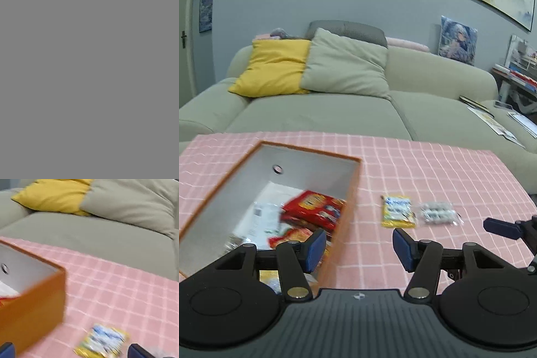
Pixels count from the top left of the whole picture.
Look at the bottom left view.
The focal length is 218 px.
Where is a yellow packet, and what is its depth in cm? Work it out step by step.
Position in the image: (101, 342)
Opposite edges: (84, 337), (120, 352)
Apparent span = sqrt((120 - 84)^2 + (352 - 337)^2) = 39 px
Actual span: about 6.7 cm
Distance = focal length * actual span / apparent span = 218 * 6.7 / 39 = 37.5 cm
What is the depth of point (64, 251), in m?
0.653
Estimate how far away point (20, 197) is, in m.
1.012
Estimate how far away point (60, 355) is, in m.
0.345
